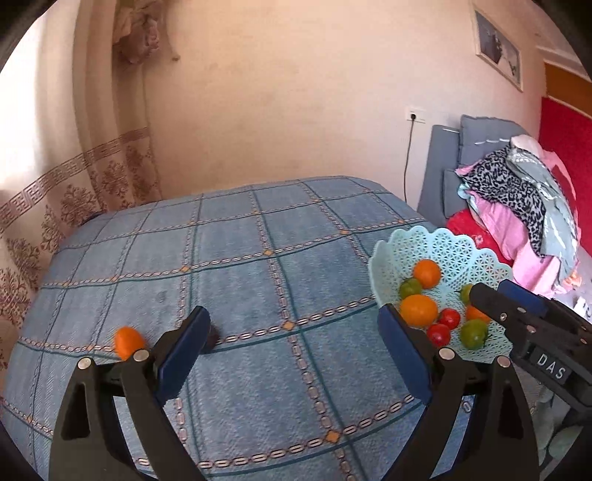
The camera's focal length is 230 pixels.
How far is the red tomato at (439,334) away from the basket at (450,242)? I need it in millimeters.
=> 152mm
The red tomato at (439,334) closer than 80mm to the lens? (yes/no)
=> no
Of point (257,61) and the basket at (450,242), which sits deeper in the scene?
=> point (257,61)
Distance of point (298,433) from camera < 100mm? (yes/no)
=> no
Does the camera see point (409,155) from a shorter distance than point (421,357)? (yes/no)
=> no
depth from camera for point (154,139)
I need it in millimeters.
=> 903mm
